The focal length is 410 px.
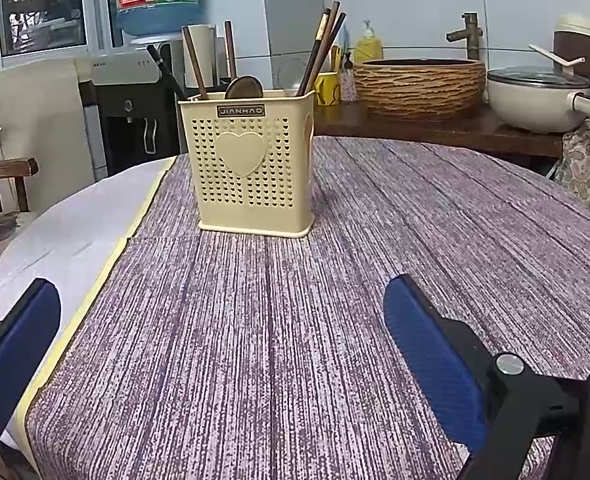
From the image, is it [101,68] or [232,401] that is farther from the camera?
[101,68]

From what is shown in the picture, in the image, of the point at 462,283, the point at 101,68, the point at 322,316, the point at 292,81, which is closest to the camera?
the point at 322,316

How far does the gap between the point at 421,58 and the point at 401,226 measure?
1.006m

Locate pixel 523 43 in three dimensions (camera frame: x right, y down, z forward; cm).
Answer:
(76.8, -56.8, 103.4)

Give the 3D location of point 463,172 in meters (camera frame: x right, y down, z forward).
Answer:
(0.275, -0.096, 0.609)

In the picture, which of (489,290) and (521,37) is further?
(521,37)

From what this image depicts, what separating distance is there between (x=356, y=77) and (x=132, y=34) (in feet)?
2.154

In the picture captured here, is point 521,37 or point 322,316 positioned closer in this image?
point 322,316

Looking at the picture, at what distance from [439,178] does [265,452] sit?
1.620 ft

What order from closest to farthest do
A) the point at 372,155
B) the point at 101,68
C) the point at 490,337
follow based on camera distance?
the point at 490,337 < the point at 372,155 < the point at 101,68

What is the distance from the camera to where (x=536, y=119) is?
29.81 inches

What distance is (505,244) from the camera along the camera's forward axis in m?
0.400

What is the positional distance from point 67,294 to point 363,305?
0.273 meters

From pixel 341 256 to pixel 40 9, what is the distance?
3.877 ft

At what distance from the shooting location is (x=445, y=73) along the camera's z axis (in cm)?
86.0

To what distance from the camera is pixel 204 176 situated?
0.443 m

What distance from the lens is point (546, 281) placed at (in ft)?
1.090

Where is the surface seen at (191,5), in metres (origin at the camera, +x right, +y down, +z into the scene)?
(-0.280, -0.665, 0.987)

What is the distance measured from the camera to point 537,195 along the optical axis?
1.654 feet

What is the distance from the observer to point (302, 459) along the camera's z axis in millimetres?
205

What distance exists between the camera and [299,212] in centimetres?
44.1

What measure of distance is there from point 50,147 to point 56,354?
38.04 inches

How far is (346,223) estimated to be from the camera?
47.8cm
